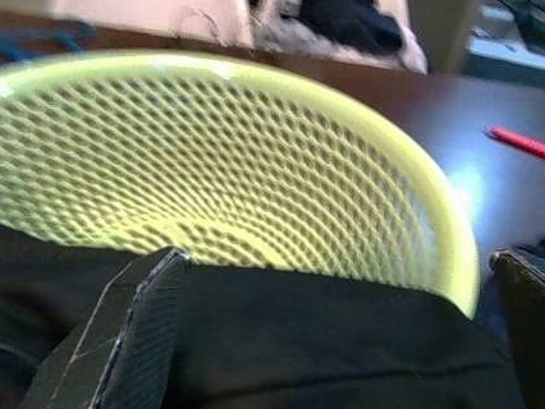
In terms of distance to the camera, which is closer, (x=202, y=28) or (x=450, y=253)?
(x=450, y=253)

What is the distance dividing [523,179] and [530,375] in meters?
0.46

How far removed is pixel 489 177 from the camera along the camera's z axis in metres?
0.49

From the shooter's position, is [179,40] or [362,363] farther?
[179,40]

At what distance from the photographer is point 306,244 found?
1.163ft

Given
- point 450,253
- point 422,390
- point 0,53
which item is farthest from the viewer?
point 0,53

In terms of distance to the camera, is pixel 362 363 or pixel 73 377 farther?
pixel 362 363

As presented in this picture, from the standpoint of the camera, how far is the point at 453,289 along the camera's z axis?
0.22 m

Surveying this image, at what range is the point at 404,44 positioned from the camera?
3.291ft

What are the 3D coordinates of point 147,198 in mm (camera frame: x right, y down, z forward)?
(-91, -4, 388)

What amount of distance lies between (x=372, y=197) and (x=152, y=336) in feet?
0.80

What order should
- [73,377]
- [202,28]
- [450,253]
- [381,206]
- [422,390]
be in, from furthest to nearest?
[202,28]
[381,206]
[450,253]
[422,390]
[73,377]

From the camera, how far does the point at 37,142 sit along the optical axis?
0.34 meters

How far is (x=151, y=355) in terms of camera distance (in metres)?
0.09

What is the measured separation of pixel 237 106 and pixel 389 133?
112mm

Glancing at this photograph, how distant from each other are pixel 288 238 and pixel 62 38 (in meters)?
0.41

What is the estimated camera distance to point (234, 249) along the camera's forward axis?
1.235 ft

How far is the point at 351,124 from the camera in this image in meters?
0.34

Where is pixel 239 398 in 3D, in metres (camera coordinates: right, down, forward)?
(-0.007, 0.044, 0.121)

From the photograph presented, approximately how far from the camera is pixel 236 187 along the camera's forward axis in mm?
387

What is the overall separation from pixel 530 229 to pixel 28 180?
0.39 metres

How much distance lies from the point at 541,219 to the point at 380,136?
22.0 centimetres

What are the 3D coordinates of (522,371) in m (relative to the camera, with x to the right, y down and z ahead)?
(0.045, 0.030, 0.092)
